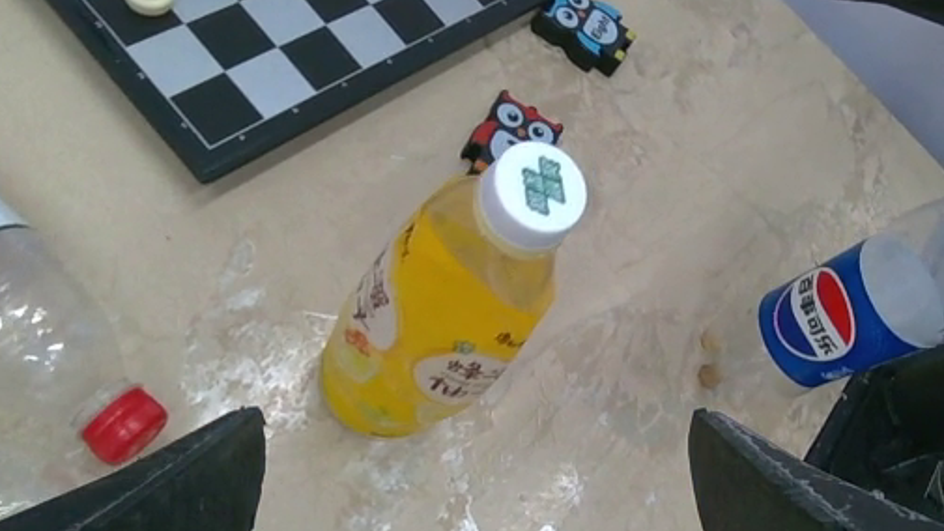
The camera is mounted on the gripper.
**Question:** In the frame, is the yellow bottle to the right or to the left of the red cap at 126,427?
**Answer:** right

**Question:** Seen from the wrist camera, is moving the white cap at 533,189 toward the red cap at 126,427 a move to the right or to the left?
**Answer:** left

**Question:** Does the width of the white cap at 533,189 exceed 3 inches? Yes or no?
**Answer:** No

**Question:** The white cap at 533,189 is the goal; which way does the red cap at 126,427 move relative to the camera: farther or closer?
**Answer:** closer

